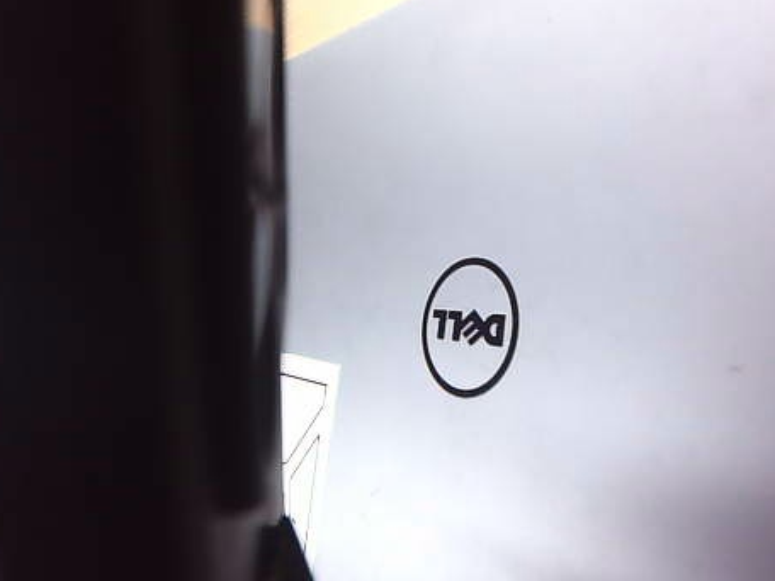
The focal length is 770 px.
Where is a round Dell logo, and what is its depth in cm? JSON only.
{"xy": [469, 313], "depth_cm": 22.1}
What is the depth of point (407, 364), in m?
0.243
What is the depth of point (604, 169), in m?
0.188
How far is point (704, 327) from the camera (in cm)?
16.0
